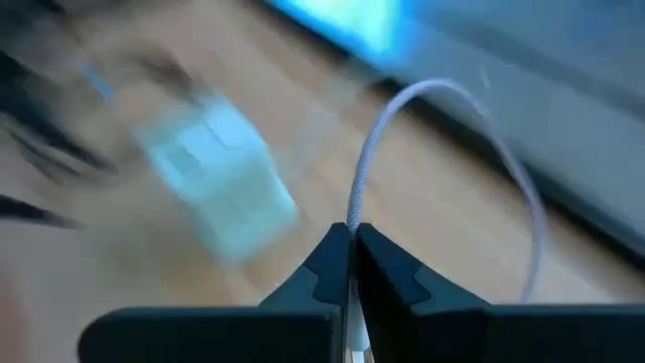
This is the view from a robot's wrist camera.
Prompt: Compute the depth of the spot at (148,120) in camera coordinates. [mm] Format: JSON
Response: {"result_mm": 369}

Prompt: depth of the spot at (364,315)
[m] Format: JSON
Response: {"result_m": 0.092}

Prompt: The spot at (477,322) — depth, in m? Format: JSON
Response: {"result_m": 0.039}

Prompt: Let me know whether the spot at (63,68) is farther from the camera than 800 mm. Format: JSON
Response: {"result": false}

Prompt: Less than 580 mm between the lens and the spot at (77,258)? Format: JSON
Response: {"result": true}

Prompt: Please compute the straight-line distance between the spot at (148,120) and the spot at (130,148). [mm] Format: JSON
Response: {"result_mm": 42}

